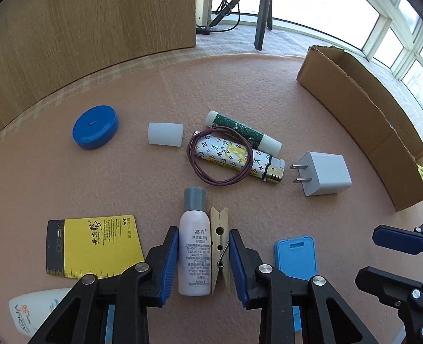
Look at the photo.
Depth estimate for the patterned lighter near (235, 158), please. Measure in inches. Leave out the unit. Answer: 6
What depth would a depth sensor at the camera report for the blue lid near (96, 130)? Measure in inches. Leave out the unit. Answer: 6
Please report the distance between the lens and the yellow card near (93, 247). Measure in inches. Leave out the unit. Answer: 4
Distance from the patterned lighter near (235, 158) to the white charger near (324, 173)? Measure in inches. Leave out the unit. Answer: 3
